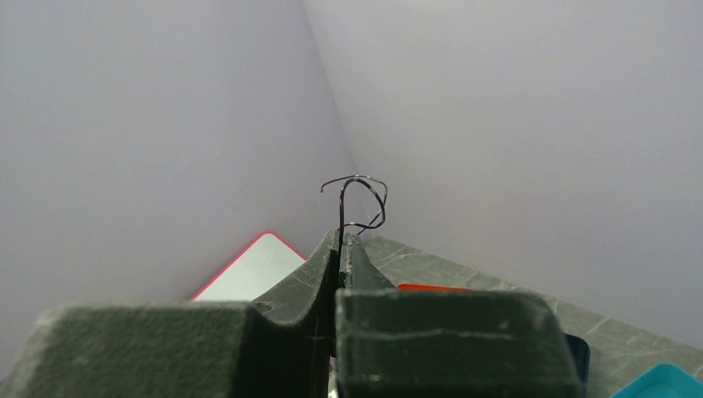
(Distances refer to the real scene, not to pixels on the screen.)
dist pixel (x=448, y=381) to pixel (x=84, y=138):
74.2 centimeters
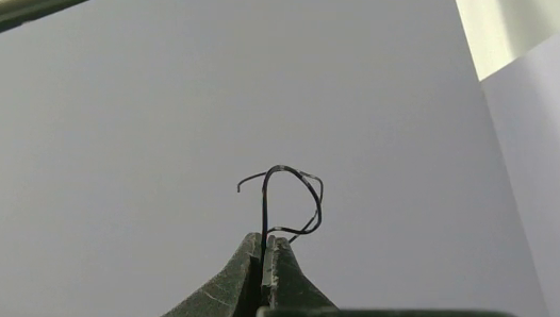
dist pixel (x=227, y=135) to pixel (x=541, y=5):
49.8 centimeters
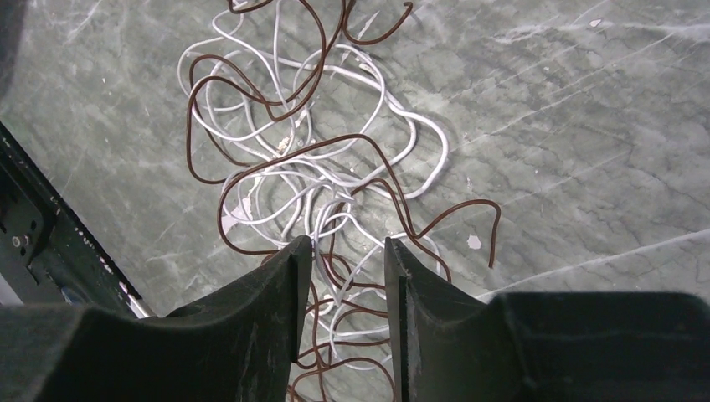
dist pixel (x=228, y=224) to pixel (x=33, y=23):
23.9 centimeters
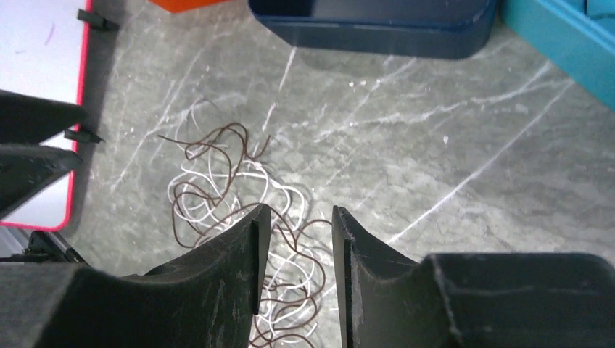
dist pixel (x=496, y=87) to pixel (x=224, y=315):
24.1 centimeters
